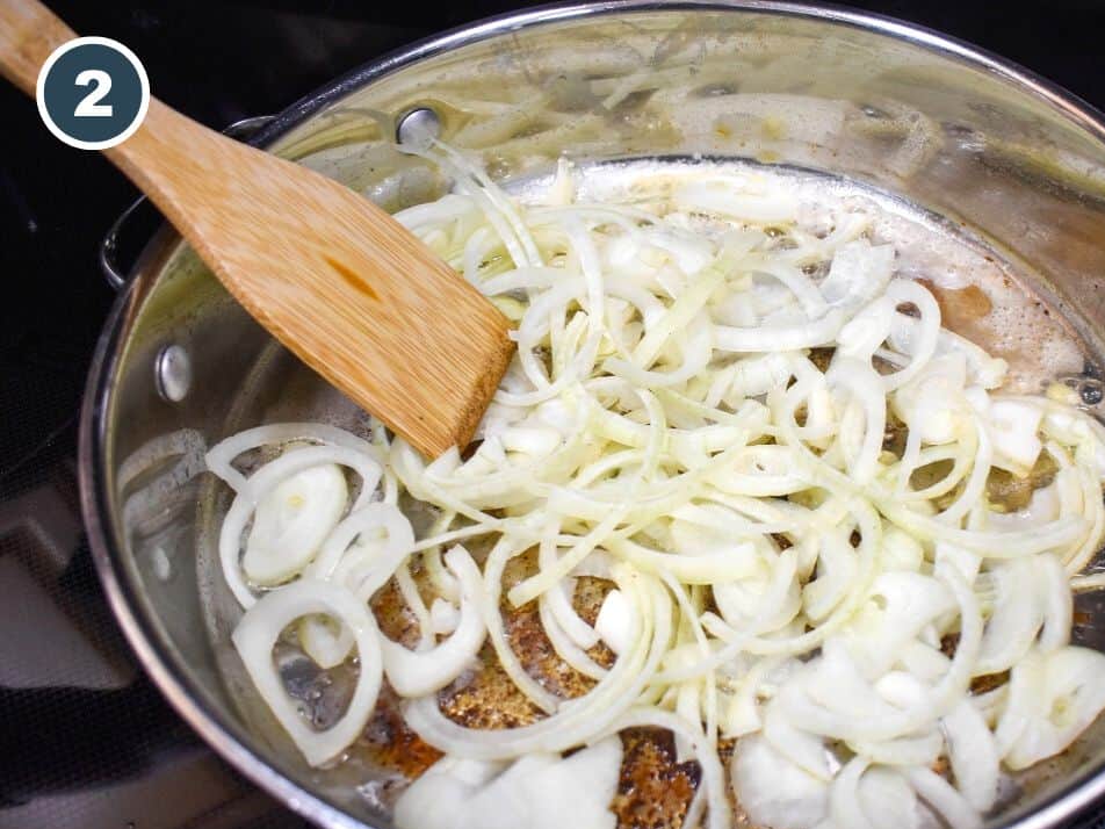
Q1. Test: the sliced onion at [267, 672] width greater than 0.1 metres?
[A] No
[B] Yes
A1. A

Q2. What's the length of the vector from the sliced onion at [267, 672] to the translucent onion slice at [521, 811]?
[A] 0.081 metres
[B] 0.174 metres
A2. A

